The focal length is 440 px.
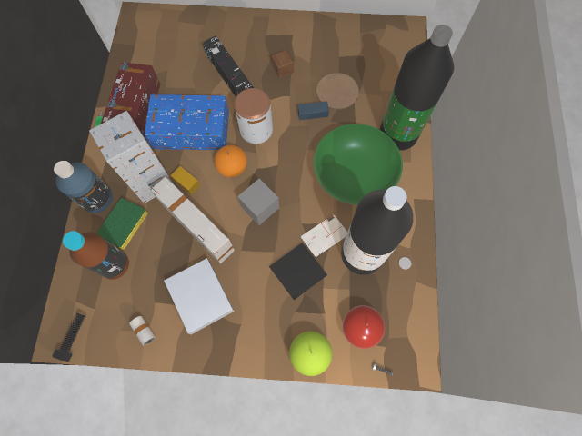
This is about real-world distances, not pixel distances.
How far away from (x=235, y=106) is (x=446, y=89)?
713mm

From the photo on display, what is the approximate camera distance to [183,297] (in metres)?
0.839

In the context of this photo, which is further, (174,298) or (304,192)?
(304,192)

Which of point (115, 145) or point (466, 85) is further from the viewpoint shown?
point (466, 85)

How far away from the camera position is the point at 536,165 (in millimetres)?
750

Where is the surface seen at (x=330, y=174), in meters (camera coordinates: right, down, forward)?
(0.086, -0.093, 0.946)

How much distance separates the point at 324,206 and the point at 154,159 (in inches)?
13.98

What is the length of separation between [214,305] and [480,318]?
567 mm

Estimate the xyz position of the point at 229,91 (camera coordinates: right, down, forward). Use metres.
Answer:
(-0.144, -0.298, 1.027)

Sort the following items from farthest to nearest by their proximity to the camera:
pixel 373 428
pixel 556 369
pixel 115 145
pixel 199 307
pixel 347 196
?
pixel 373 428
pixel 347 196
pixel 199 307
pixel 115 145
pixel 556 369

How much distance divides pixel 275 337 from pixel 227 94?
1.851 feet

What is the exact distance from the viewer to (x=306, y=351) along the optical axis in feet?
2.505

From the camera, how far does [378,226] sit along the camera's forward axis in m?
0.643

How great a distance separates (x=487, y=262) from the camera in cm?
92.2

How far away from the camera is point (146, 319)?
2.802ft

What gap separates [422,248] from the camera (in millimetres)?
897

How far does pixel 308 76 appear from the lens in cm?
103.9
